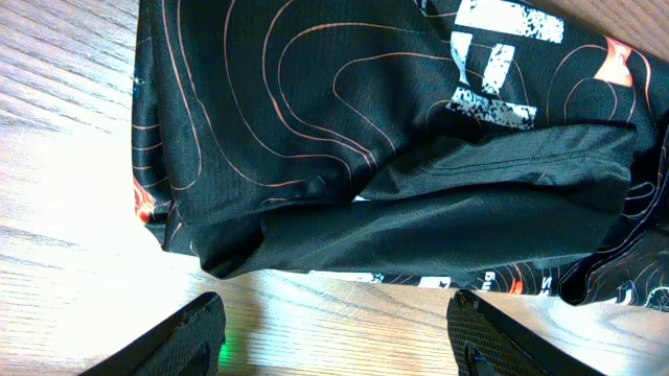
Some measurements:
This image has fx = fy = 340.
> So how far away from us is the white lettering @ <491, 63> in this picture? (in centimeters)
16.2 centimeters
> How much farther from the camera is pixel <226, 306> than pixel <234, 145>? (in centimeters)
8.7 centimeters
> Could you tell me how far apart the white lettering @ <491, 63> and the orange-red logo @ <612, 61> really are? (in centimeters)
6.9 centimeters
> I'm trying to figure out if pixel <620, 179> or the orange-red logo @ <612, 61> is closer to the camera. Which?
the orange-red logo @ <612, 61>
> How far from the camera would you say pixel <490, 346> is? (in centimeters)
7.0 centimeters
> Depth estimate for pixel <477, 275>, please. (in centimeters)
24.9 centimeters
